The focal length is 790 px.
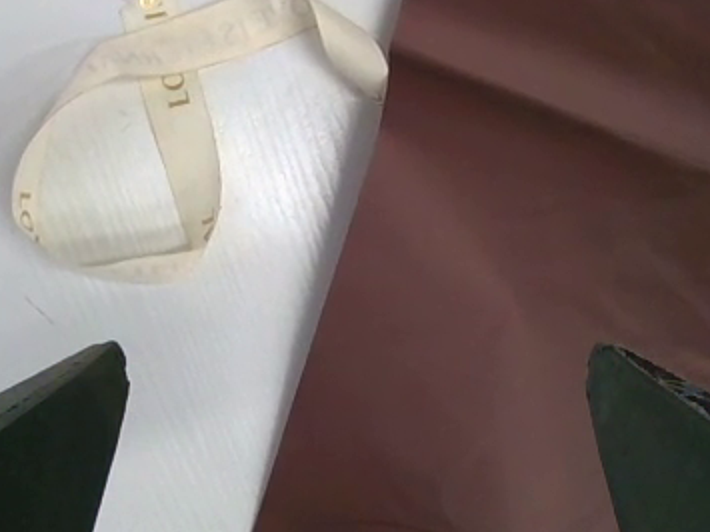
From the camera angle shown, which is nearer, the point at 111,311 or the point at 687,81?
the point at 111,311

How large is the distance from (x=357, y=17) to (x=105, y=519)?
248 millimetres

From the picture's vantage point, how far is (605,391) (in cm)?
14.0

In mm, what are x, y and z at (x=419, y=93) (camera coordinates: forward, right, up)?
(362, 30, 80)

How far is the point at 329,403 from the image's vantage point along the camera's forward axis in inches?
14.31

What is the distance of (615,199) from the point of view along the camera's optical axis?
1.299 ft

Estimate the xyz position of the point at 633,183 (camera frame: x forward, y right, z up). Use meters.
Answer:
(0.398, 0.142, 0.042)

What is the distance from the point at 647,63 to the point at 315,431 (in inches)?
9.68

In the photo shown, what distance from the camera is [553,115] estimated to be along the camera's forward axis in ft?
1.254

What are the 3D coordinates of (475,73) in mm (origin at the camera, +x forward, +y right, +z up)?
(369, 56, 91)

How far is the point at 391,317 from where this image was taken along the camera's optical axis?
36.8cm

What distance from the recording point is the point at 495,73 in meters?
0.372

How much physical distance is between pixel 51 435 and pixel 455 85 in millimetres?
289

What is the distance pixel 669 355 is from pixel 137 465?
273 millimetres

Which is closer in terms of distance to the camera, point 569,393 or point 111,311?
point 111,311

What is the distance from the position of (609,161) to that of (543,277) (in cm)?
6.8

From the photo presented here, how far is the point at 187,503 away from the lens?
1.149ft

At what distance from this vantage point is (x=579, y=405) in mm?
399

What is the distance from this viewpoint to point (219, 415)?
13.83 inches

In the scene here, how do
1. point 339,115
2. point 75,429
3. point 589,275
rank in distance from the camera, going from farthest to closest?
point 589,275 > point 339,115 > point 75,429

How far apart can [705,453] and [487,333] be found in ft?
0.932

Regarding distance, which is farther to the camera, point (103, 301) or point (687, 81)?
point (687, 81)

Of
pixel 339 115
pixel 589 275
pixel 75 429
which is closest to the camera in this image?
pixel 75 429
